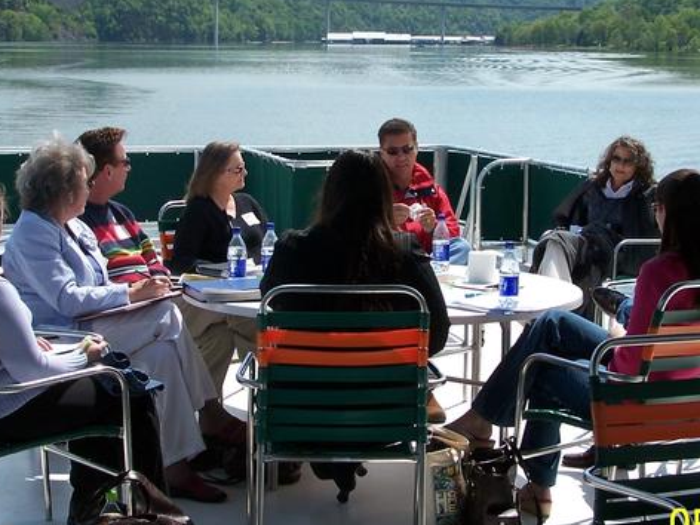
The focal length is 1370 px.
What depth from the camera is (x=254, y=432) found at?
170 inches

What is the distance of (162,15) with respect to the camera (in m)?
35.9

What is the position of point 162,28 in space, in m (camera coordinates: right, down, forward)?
(-4.97, -6.18, 36.07)

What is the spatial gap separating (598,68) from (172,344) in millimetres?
47610

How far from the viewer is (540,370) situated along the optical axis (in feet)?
14.3

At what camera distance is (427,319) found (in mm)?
3720

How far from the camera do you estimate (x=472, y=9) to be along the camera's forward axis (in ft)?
135

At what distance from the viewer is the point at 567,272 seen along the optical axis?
633 centimetres

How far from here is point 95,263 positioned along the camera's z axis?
466cm

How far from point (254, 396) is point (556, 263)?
2.54 m

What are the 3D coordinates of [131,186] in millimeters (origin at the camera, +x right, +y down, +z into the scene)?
(-1518, -531, 9516)

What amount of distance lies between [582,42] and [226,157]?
36.2m

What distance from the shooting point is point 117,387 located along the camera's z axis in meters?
4.12

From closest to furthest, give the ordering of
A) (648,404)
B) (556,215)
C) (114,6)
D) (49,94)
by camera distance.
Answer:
(648,404) → (556,215) → (114,6) → (49,94)

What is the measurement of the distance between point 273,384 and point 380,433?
33 centimetres

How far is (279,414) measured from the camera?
379 cm

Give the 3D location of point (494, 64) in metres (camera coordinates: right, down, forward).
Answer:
(5.87, -8.04, 55.26)

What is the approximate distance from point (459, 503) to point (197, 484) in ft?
3.04

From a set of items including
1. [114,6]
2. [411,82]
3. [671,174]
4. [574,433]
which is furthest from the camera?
[411,82]

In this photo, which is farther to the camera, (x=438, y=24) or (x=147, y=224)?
(x=438, y=24)

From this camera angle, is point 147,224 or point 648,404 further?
point 147,224

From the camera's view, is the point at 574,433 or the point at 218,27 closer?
the point at 574,433

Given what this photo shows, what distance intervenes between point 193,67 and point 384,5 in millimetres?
18473
